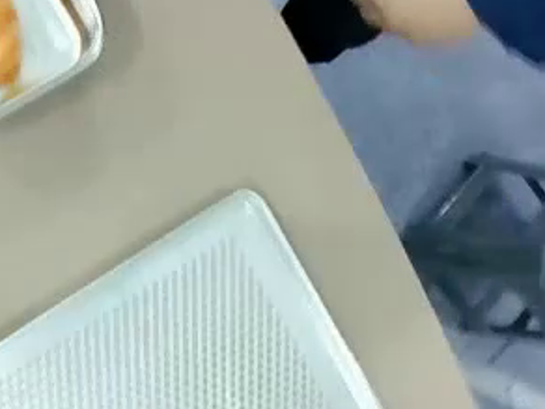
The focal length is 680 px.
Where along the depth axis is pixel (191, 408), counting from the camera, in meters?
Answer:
0.478 meters
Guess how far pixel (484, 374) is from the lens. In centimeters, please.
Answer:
118.4 centimeters
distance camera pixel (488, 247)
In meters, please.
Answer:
1.288 meters
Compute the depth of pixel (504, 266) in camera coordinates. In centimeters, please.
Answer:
123.2 centimeters
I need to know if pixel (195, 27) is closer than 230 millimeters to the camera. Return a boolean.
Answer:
false
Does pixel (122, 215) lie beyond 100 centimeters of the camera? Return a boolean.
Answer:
false
